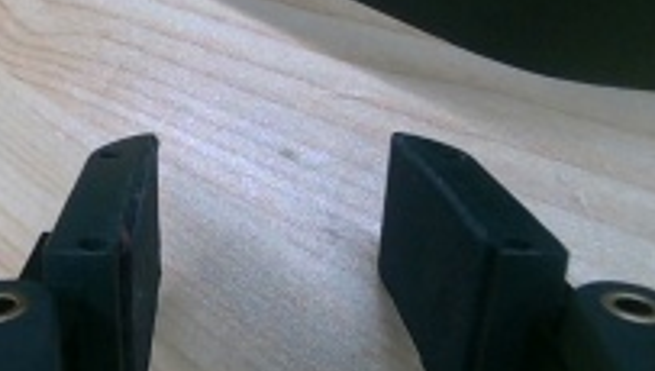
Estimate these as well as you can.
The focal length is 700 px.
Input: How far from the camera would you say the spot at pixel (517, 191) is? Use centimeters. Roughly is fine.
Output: 12 cm.
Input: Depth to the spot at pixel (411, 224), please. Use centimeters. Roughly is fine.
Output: 9 cm.
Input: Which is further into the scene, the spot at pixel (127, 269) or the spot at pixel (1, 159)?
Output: The spot at pixel (1, 159).
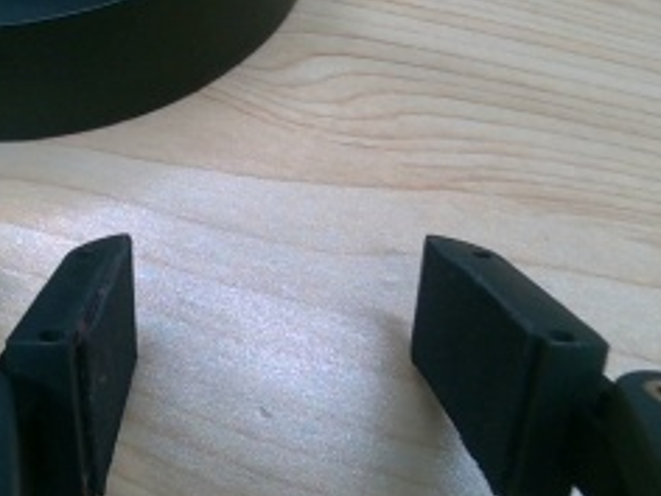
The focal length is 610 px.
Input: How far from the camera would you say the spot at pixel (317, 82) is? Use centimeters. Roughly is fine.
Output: 14 cm.
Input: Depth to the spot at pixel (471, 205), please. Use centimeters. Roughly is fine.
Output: 13 cm.
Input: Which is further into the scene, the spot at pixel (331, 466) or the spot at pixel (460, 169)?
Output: The spot at pixel (460, 169).
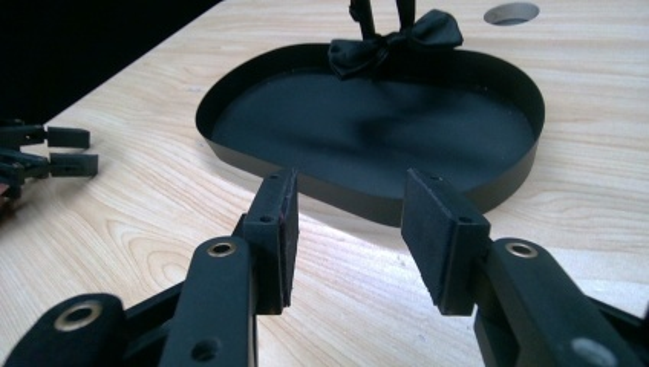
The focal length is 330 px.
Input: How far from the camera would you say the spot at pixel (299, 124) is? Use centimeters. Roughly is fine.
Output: 31 cm.
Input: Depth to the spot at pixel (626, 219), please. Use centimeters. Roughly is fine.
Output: 17 cm.
